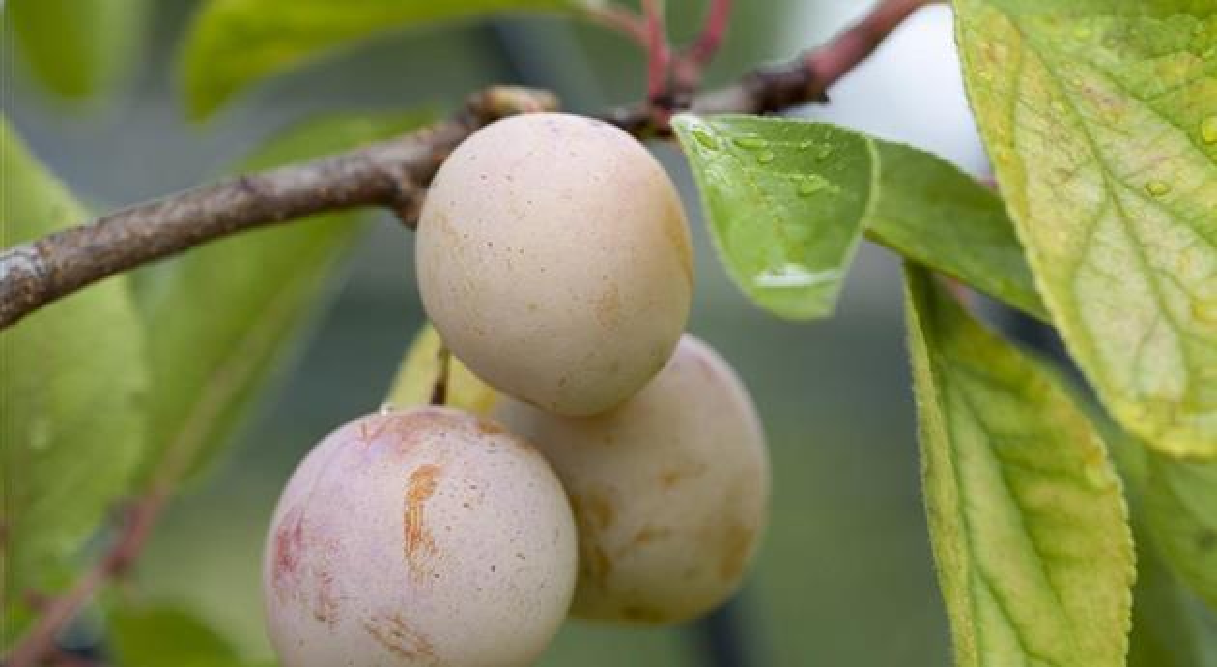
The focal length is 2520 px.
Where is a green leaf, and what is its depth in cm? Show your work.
Pixel: (837, 200)
Edge pixels: (694, 173), (1022, 258)
Apparent size = √((1022 - 694)² + (258 - 173)²) = 339 px
Real size ≈ 3.4 cm
Distance from the camera = focal length · real size / apparent size = 2520 · 3.4 / 339 = 25.3 cm
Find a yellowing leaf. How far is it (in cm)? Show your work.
Pixel: (427, 374)
Edge pixels: (402, 364), (495, 401)
Apparent size = √((495 - 402)² + (401 - 364)²) = 100 px
Real size ≈ 1.3 cm
Distance from the camera = focal length · real size / apparent size = 2520 · 1.3 / 100 = 32.8 cm
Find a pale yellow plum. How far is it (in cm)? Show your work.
Pixel: (555, 261)
Edge pixels: (501, 122), (613, 405)
Apparent size = √((613 - 501)² + (405 - 122)²) = 304 px
Real size ≈ 3.3 cm
Distance from the camera = focal length · real size / apparent size = 2520 · 3.3 / 304 = 27.4 cm
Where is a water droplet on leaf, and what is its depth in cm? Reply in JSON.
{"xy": [794, 277], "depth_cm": 23.8}
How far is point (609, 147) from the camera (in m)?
0.281
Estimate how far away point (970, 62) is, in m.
0.259
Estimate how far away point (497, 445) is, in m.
0.288
